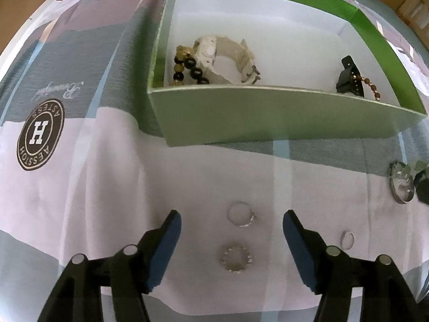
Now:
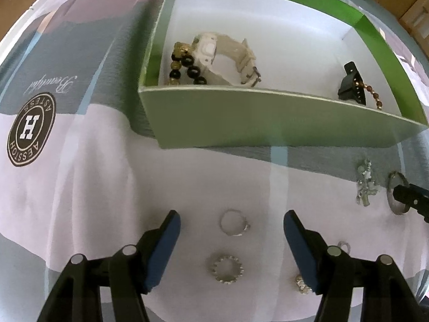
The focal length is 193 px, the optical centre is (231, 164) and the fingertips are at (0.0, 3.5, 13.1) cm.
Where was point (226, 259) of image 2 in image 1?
[234, 249]
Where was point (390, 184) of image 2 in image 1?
[392, 174]
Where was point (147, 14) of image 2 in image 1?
[148, 19]
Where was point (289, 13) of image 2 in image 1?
[287, 12]
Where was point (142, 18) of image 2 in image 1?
[144, 24]
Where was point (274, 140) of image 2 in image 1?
[276, 134]
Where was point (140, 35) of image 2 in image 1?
[143, 41]
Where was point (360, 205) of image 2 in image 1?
[362, 195]
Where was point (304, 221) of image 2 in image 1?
[306, 216]
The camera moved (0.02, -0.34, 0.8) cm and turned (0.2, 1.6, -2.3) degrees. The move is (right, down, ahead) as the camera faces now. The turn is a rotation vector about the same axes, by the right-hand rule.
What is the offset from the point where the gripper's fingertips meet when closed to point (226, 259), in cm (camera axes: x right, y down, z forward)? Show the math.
Same point in image 1: (234, 249)
Lens distortion: small
Without the rotation = (234, 249) rotated by (-0.2, -1.6, 2.3) degrees = (225, 250)
Shift in y = 250 - 259 = -9 px, too small to triangulate
Depth: about 12.2 cm
Right of the camera: about -0.4 cm
Down from the camera: about 6.6 cm
From the fingertips = (right, down, depth) - fingertips = (-0.4, 6.6, 12.2) - (0.0, 3.5, 13.1) = (-0.4, 3.1, -0.9) cm
Between the fingers? no
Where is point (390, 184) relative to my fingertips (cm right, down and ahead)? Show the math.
Same point in image 1: (392, 174)
Lens distortion: too large to triangulate
Depth: about 17.6 cm
Right of the camera: about 19.6 cm
Down from the camera: about 2.6 cm
From the fingertips = (right, down, depth) - fingertips = (19.6, 2.6, 17.6) - (0.0, 3.5, 13.1) = (19.6, -0.9, 4.5) cm
Between the fingers? no
